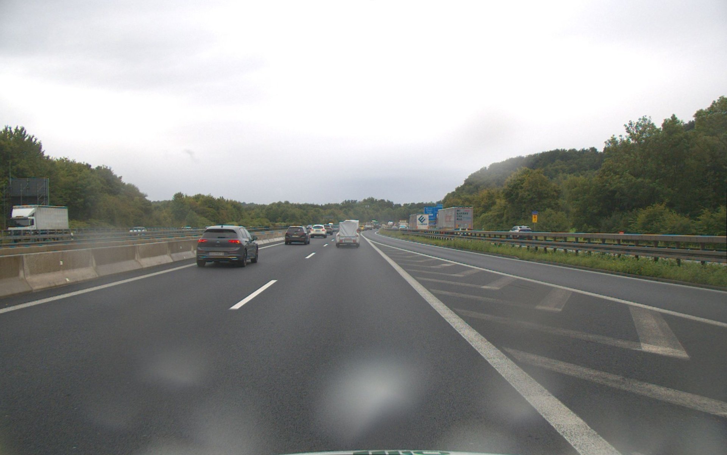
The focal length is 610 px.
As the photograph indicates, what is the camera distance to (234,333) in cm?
870

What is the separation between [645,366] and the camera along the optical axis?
683cm

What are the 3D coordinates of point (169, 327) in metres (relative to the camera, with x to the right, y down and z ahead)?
(-2.99, 1.47, 9.13)

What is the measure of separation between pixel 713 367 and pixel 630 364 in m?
0.87

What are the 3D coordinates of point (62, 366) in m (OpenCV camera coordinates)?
(-3.28, 1.45, 6.52)

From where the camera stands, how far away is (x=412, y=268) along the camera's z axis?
74.1 ft

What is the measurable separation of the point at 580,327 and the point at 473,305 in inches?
108

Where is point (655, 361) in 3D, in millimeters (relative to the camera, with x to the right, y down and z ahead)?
(3337, 1528, 7134)

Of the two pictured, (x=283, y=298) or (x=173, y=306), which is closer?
(x=173, y=306)

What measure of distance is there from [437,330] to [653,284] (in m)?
10.5

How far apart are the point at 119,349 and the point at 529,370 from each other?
489cm

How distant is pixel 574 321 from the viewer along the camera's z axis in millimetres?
10207

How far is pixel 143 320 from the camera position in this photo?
980 centimetres

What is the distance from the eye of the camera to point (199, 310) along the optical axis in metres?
11.0

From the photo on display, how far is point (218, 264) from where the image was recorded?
826 inches

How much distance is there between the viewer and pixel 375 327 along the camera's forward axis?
925cm

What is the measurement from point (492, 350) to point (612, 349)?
1590mm

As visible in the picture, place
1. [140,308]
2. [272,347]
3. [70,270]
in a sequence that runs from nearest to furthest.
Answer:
1. [272,347]
2. [140,308]
3. [70,270]

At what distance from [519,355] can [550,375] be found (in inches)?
38.6

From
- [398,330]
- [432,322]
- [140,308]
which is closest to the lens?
[398,330]

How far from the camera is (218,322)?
32.0 feet

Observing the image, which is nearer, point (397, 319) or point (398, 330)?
point (398, 330)

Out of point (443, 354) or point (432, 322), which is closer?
point (443, 354)
